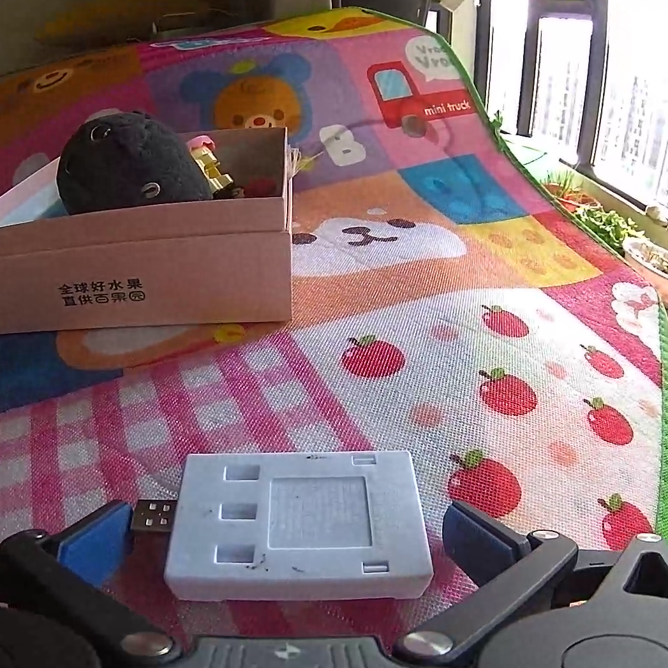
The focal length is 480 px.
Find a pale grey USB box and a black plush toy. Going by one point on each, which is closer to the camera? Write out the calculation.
Pale grey USB box: pixel (299, 524), depth ≈ 12.2 cm
Black plush toy: pixel (126, 166), depth ≈ 19.6 cm
Compare the depths: 12.2 < 19.6
Answer: pale grey USB box
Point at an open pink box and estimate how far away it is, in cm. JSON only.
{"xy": [126, 274], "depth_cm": 22.4}
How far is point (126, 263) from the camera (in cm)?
22.0
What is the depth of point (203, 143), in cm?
27.9
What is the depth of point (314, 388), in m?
0.205
